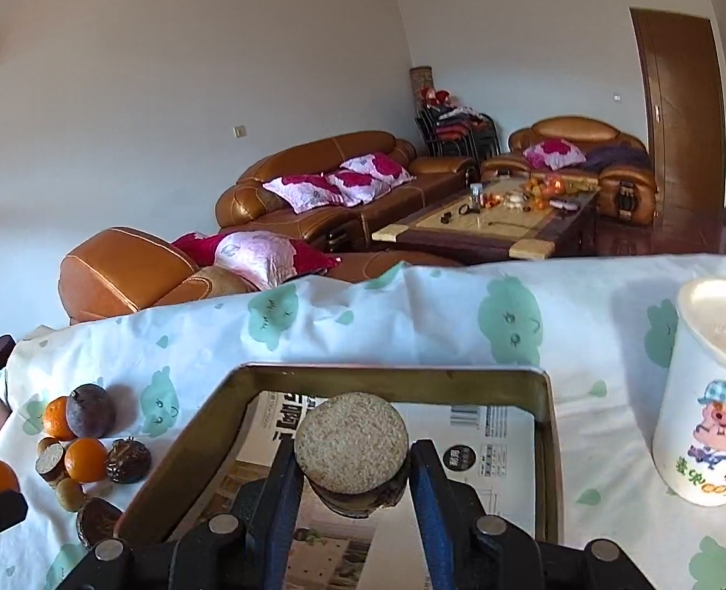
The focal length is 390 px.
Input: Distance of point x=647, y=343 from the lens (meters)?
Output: approx. 0.21 meters
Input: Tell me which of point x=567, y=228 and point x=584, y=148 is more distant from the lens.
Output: point x=584, y=148
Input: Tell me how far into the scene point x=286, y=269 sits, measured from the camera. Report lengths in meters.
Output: approx. 1.41 meters
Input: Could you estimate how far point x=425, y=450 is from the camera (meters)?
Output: approx. 0.10 meters
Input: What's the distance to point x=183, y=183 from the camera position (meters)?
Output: approx. 2.41 meters
